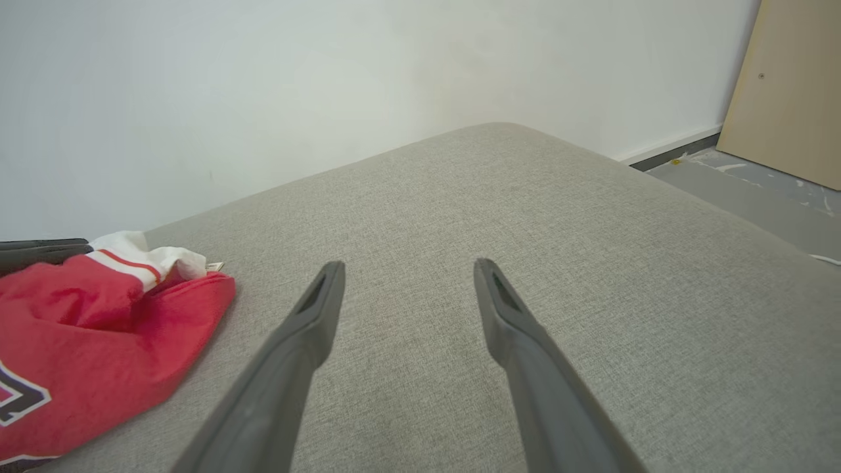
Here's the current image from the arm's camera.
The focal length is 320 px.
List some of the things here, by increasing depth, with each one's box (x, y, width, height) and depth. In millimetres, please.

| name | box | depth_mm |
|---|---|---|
| black plastic object | [172, 261, 173, 212] | 58 |
| black plastic object | [474, 259, 171, 213] | 58 |

